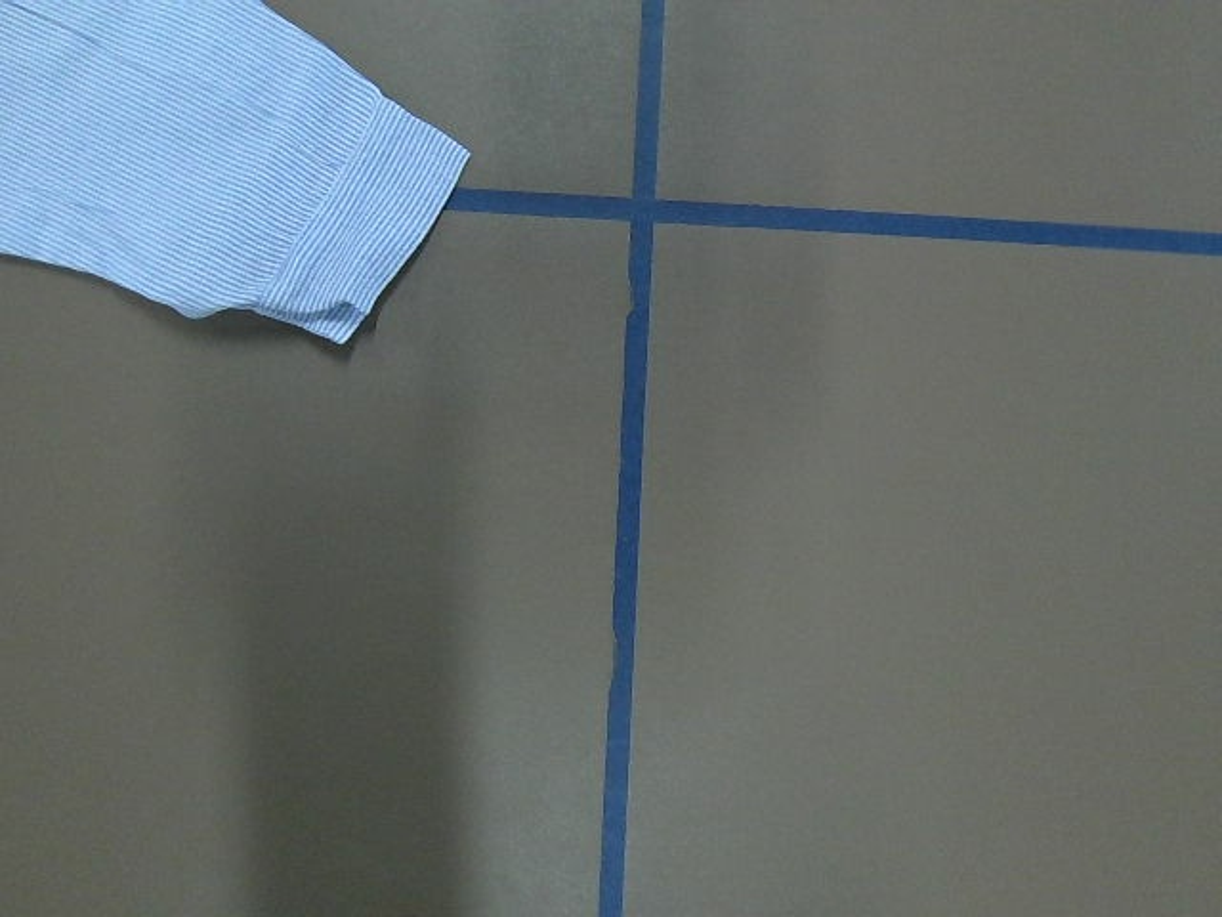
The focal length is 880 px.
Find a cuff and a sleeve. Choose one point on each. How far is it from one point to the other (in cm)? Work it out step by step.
Cuff: at (392, 190), depth ≈ 37.5 cm
Sleeve: at (197, 157), depth ≈ 37.5 cm
Offset in the image plane ≈ 8.4 cm
Depth offset = 37.5 - 37.5 = 0.0 cm
Straight-line distance = sqrt(offset in the image plane^2 + depth offset^2) = sqrt(8.4^2 + 0.0^2) = 8.4 cm
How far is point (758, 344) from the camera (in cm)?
38.2
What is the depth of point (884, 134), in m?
0.387
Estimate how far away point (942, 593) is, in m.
0.384
